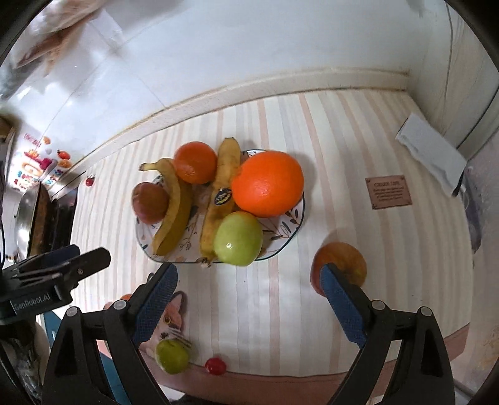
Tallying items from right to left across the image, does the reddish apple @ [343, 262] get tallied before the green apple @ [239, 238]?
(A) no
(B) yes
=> (B) yes
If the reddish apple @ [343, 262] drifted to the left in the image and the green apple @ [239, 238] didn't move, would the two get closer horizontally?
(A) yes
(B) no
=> (A) yes
